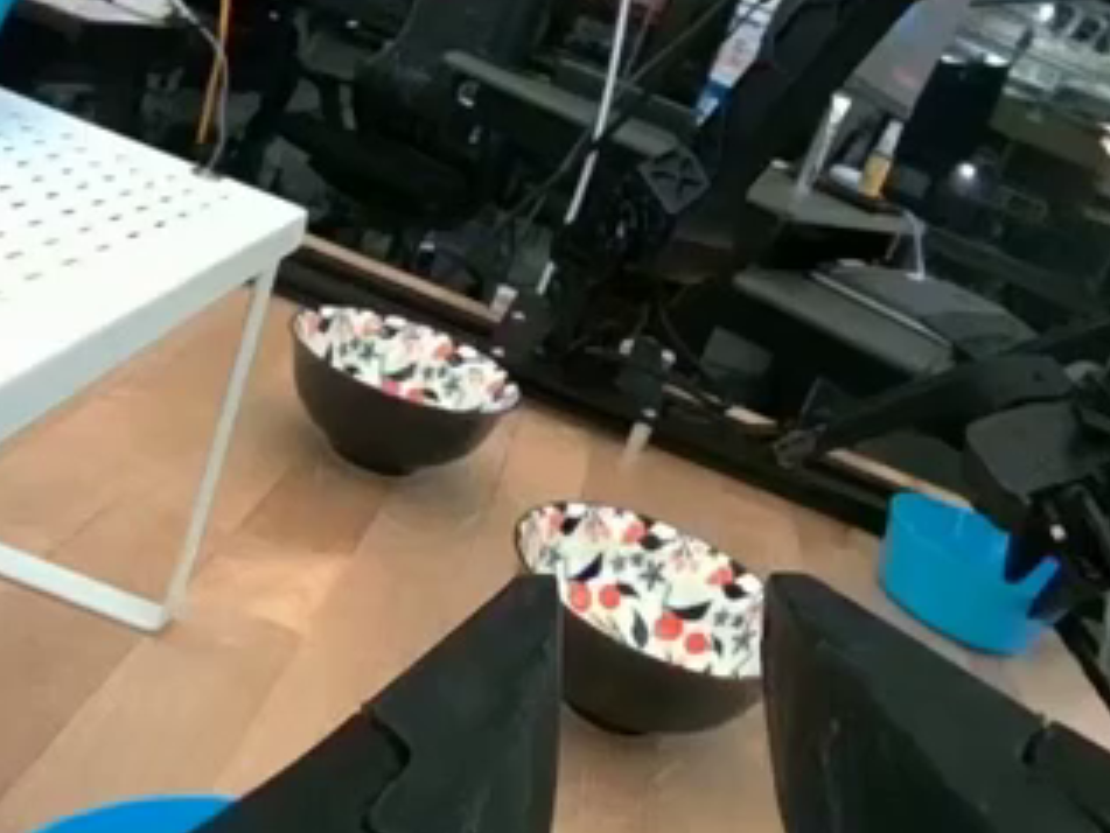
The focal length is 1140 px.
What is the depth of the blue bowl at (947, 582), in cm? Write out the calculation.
Real span: about 8.6 cm
Opposite edges: (887, 537), (1028, 607)
Apparent span = sqrt((1028 - 887)^2 + (607 - 537)^2) = 157 px
Distance = focal length * real span / apparent span = 1140 * 8.6 / 157 = 62.4 cm
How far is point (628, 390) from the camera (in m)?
0.771
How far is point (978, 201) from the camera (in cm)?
323.1
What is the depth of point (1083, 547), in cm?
54.1
